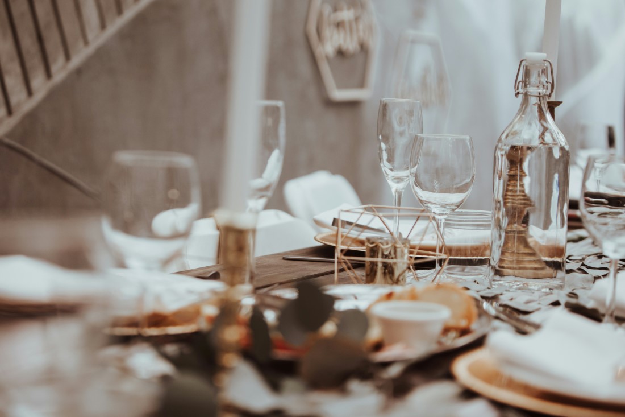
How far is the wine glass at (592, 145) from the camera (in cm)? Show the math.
Endpoints: (582, 123), (582, 169)
Physical size ≈ 17.8 cm
Size in pixels = 169 - 123 = 46 px
Focal length ≈ 630 px
Depth = focal length × physical size / size in pixels = 630 × 17.8 / 46 = 243.8 cm
